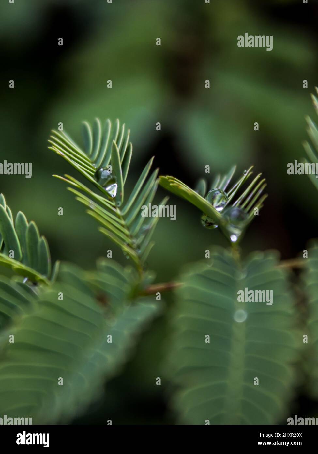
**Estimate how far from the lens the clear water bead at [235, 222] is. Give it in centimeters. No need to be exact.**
I'd estimate 8 centimeters.

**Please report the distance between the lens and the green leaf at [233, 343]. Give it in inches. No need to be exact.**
3 inches or so.

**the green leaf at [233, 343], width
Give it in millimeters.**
Close to 13 millimeters.

